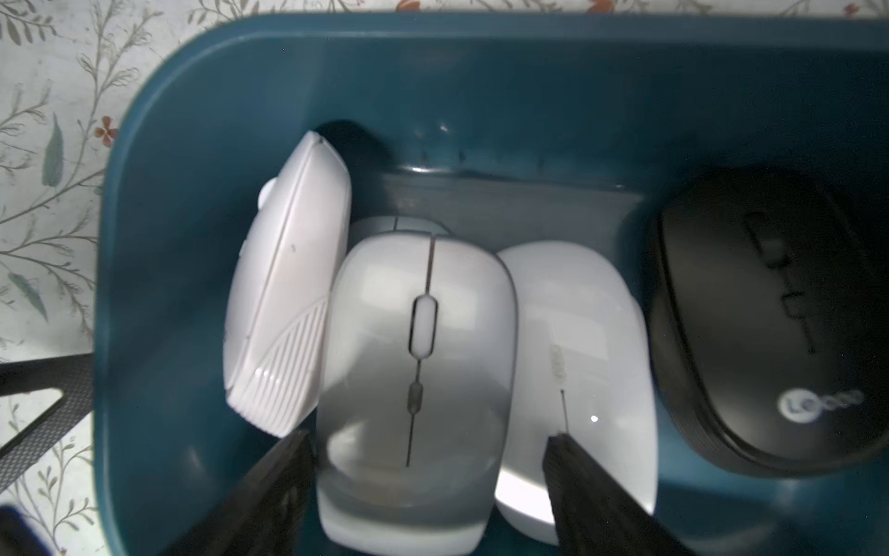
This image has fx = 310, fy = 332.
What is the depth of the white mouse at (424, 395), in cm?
8.9
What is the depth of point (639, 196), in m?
0.124
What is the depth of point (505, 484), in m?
0.114
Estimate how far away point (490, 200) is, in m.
0.133
